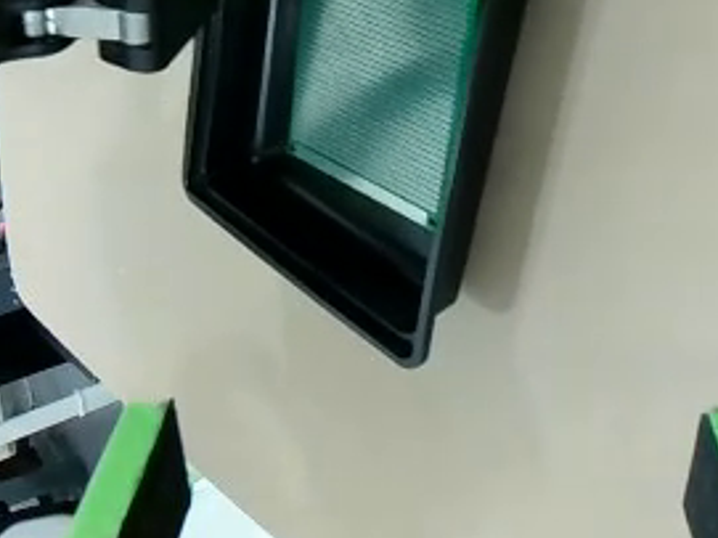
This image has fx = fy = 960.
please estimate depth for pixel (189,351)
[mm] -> Pixel (189,351) sits about 489 mm away.
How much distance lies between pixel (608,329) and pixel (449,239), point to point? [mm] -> Close to 57 mm.
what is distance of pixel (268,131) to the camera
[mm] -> Somewhere near 369 mm.
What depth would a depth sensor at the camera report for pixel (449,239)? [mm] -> I'd say 296 mm.
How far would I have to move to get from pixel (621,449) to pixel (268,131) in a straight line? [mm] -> Approximately 180 mm.
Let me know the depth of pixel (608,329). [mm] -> Its depth is about 285 mm.
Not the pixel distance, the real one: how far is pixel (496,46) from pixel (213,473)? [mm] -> approx 325 mm
